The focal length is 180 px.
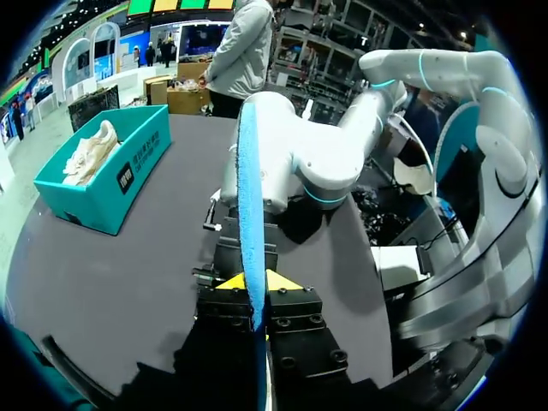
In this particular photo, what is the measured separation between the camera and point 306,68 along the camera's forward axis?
158.1cm

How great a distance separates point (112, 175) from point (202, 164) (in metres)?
0.268

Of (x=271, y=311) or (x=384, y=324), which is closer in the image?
(x=271, y=311)

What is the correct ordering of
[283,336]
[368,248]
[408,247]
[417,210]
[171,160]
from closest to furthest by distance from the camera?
[283,336] < [368,248] < [171,160] < [408,247] < [417,210]

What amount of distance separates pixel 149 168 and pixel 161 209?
14.4 cm

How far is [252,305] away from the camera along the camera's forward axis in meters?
0.085

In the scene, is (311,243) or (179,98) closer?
(311,243)

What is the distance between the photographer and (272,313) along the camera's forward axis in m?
0.076

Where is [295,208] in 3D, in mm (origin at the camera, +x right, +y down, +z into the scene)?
(71, 9, 454)

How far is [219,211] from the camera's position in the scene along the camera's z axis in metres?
0.397

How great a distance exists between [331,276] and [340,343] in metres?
0.148

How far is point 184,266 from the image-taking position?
0.975ft

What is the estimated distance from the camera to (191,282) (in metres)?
0.282

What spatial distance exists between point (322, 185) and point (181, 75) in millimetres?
2945

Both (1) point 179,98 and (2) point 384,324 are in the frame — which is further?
(1) point 179,98

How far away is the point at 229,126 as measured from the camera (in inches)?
26.89

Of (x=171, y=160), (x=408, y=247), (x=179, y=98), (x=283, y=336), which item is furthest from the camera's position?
(x=179, y=98)

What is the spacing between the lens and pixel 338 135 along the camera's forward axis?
23.7cm

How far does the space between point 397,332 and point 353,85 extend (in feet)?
7.762

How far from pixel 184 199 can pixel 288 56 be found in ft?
6.702

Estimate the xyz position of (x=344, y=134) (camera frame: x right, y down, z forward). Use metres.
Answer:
(0.115, -0.104, 0.239)

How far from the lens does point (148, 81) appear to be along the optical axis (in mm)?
2325

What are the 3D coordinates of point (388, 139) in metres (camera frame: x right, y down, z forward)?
(2.193, -1.192, 2.606)
